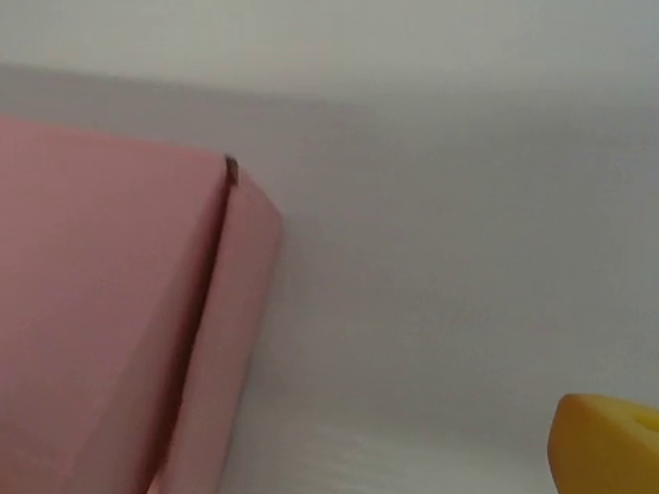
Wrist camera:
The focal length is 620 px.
> Looking at this frame, how far are the fingertips from the pink paper box at pixel x=60, y=282? Answer in cm. A rough figure will do.
approximately 4 cm
